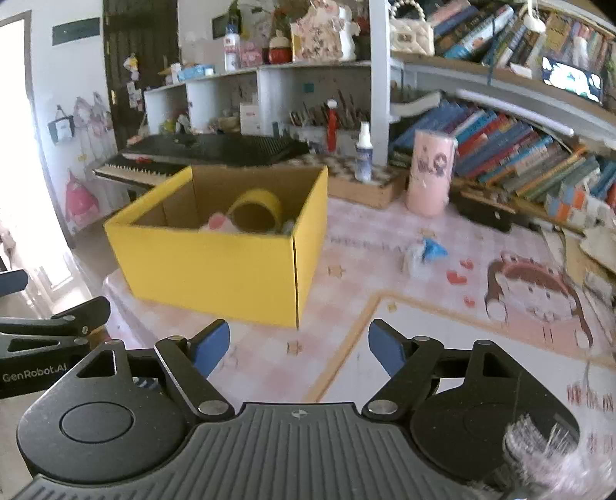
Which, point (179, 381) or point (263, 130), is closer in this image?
point (179, 381)

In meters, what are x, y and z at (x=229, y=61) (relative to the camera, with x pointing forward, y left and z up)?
(0.842, 0.246, 0.698)

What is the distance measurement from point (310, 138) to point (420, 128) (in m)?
0.378

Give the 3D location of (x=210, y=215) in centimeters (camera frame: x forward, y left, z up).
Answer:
(51.2, 16.2, 7.4)

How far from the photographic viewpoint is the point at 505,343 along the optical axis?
10.73 inches

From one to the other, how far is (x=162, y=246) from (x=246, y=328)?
0.437 ft

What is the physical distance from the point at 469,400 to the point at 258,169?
0.440 metres

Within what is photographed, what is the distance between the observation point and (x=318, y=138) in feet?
2.914

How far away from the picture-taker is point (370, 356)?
0.284m

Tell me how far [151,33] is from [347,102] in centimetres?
147.0

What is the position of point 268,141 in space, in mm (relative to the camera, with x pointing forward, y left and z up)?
(835, 92, 352)

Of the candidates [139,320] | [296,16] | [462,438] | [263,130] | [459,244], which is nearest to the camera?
[462,438]

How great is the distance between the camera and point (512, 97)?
1.654 ft

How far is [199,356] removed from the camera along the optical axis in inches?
3.92

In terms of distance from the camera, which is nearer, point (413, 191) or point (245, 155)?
point (413, 191)

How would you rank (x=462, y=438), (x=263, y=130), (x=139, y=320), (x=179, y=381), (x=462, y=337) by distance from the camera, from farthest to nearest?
1. (x=263, y=130)
2. (x=139, y=320)
3. (x=462, y=337)
4. (x=179, y=381)
5. (x=462, y=438)

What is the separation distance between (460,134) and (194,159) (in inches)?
30.15

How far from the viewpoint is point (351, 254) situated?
441mm

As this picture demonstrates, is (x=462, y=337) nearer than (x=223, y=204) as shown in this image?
Yes

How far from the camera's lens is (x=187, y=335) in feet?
1.024

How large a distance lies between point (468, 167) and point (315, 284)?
0.538 m

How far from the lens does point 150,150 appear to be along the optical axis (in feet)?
3.325

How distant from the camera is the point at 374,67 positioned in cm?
54.4
